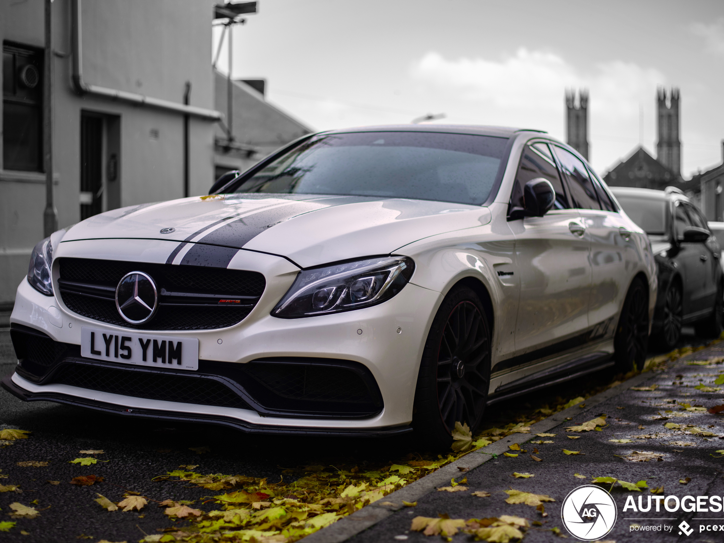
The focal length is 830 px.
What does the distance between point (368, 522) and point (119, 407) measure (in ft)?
4.30

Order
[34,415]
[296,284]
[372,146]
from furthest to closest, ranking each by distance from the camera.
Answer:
[372,146], [34,415], [296,284]

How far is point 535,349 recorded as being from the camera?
15.5 ft

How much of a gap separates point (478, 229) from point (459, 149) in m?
0.99

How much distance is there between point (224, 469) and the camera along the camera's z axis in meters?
3.57

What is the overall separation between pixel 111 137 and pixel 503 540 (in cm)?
1334

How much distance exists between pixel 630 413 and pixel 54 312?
10.6 feet

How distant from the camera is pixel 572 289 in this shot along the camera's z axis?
16.8 feet

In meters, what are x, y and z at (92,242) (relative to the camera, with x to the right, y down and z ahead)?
(-1.24, -0.13, 3.80)

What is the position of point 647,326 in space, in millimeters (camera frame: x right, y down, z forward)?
(2332, 446, 6765)

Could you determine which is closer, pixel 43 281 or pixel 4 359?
pixel 43 281

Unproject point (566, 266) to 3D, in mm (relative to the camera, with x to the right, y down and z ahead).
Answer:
(1254, -31, 5070)

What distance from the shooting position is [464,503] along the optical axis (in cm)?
303

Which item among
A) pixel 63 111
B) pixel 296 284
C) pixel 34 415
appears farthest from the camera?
pixel 63 111

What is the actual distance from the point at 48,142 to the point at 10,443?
861 cm

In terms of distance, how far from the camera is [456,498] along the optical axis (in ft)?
10.1

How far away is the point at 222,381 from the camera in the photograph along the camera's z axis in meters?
3.36

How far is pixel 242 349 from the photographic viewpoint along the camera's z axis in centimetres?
333

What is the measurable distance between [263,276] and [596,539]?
1.59m

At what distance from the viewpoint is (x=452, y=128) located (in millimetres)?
5259

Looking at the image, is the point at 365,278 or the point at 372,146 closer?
the point at 365,278

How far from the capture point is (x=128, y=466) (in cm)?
352

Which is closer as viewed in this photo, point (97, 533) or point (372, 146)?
point (97, 533)
